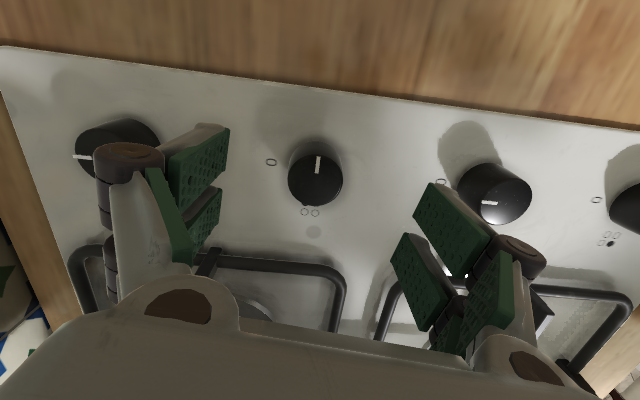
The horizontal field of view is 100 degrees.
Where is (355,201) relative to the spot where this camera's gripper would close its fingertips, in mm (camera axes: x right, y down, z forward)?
(26, -4, 69)

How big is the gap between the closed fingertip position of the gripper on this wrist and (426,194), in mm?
52

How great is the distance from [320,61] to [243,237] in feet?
0.448

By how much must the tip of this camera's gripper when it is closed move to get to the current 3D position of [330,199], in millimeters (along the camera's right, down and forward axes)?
(6, -5, 37)

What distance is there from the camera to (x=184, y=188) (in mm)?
84

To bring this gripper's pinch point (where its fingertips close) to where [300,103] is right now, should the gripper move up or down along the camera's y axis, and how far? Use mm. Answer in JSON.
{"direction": "up", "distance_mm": 65}

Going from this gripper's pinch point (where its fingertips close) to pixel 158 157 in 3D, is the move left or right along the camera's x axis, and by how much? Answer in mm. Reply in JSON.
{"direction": "left", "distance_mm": 44}

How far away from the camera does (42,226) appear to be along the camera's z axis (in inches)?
8.31

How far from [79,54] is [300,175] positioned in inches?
5.86

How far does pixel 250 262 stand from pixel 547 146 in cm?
22.3

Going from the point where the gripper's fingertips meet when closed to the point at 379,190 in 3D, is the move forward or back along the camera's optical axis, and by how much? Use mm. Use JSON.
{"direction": "forward", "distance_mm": 65}

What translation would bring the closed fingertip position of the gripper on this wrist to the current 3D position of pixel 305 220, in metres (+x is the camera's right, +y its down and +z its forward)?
(-0.011, 0.011, 0.076)

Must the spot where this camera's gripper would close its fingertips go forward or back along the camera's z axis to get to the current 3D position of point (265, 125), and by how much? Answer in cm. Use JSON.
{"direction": "forward", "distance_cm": 4.4}

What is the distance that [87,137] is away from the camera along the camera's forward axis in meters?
0.147

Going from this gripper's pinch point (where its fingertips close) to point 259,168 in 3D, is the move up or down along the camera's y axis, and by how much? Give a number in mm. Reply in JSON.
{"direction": "up", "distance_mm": 26}

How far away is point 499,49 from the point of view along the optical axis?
0.528 ft

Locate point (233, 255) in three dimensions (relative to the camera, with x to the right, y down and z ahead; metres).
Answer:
(-0.070, 0.045, 0.218)

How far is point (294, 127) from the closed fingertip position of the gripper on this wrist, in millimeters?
70

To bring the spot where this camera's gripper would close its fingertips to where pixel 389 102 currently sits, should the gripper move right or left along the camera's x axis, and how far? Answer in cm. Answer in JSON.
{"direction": "right", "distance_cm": 4.3}

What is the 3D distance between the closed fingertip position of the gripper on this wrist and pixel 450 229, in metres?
0.057
